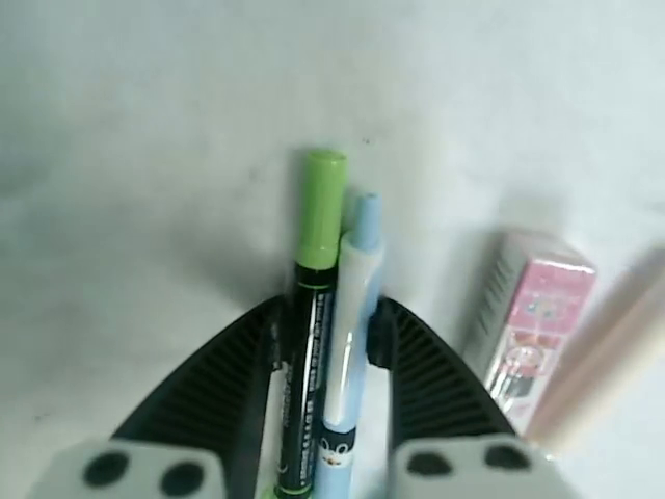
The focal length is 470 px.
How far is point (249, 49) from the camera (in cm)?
12.5
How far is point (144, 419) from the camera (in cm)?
8.7
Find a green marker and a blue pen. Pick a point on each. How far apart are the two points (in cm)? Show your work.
Green marker: pixel (306, 326), depth ~ 15.0 cm
Blue pen: pixel (361, 246), depth ~ 13.9 cm
Offset across the image ~ 3.1 cm
Depth offset = 15.0 - 13.9 = 1.1 cm
Total distance = sqrt(offset across the image**2 + depth offset**2) = sqrt(3.1**2 + 1.1**2) = 3.3 cm
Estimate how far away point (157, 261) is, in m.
0.151
